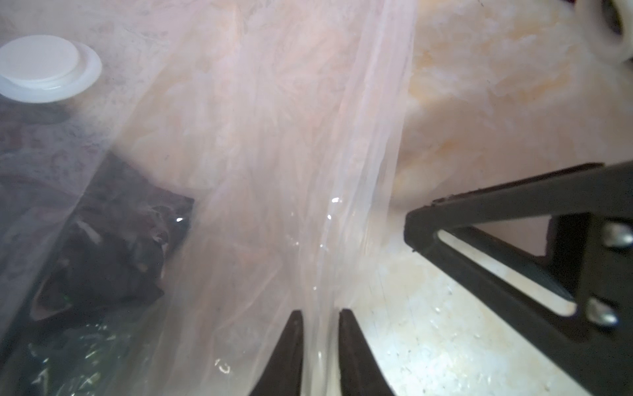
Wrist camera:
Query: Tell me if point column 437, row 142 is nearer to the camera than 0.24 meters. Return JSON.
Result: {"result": true}
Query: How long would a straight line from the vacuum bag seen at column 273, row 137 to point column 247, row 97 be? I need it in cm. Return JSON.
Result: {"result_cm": 3.8}
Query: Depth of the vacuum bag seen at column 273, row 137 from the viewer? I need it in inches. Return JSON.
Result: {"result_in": 6.4}
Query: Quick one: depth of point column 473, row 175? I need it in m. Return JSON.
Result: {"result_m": 0.162}
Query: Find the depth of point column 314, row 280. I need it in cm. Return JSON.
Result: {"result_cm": 14.2}
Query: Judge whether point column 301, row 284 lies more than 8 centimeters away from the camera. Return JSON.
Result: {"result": true}
